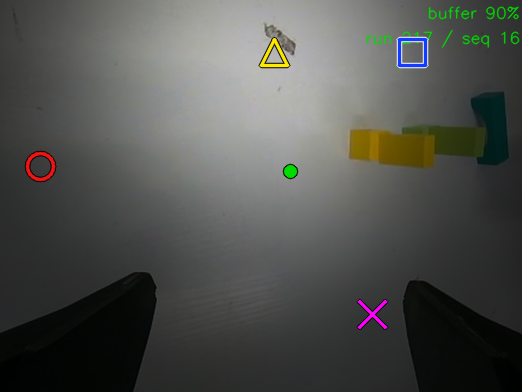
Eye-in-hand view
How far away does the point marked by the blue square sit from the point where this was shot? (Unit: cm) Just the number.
44.0
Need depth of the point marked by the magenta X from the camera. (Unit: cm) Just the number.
45.6
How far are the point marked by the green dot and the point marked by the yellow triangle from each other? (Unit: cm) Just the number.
9.1
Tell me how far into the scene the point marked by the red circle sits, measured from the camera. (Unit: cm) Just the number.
28.5
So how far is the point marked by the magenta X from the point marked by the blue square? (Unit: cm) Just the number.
25.4
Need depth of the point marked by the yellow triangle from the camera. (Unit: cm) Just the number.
36.1
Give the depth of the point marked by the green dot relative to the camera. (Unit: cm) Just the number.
38.2
